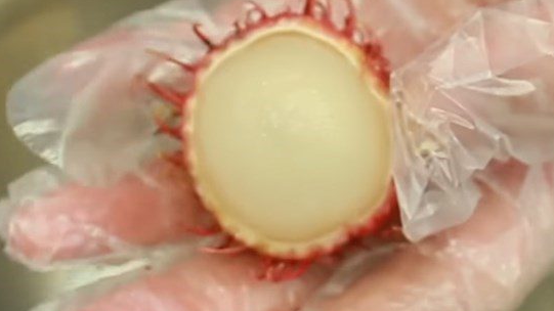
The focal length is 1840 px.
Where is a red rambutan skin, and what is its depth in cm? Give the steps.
Position in the image: (214, 53)
Opposite edges: (257, 4), (300, 274)
Size in pixels = √((300 - 257)² + (274 - 4)²) = 273 px
Actual size ≈ 4.3 cm
Depth = focal length × actual size / size in pixels = 1840 × 4.3 / 273 = 29.0 cm
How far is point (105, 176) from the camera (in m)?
0.297
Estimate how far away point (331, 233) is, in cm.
28.3
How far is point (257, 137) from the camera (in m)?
0.269
